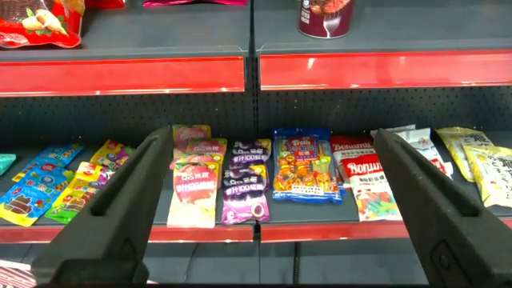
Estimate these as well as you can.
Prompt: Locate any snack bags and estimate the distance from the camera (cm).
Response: column 301, row 163, 67.0 cm

